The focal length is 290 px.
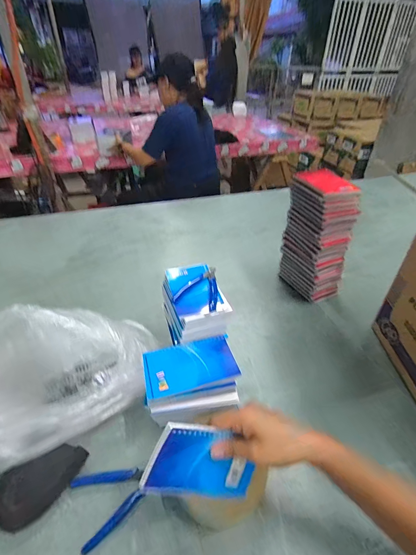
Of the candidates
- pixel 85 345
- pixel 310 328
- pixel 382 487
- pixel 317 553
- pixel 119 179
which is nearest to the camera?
pixel 382 487

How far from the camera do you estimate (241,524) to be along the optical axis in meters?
0.387

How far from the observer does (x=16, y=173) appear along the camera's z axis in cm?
180.9

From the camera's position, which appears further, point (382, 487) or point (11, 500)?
point (11, 500)

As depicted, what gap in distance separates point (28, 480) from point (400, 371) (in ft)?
2.112

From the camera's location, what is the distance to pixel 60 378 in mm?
538

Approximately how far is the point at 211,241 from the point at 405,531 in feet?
2.546

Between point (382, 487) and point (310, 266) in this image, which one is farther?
point (310, 266)

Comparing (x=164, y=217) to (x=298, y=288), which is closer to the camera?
(x=298, y=288)

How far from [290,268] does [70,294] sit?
1.876 feet

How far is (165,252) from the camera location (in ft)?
2.955

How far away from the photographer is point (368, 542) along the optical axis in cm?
37.3

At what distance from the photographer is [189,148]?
1619 millimetres

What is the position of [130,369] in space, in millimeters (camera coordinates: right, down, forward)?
(-131, 155, 494)

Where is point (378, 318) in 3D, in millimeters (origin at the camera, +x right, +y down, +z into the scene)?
(374, 90, 644)

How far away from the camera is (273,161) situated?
100.41 inches

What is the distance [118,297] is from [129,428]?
369 mm

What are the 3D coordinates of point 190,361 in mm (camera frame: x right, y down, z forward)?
(-26, 131, 454)

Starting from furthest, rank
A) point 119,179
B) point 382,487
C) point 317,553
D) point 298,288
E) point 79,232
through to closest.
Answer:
point 119,179
point 79,232
point 298,288
point 317,553
point 382,487

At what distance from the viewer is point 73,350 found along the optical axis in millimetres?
540

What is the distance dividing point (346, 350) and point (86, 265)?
712 mm

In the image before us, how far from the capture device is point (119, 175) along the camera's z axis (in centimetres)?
233.1

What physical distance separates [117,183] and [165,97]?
0.950 m
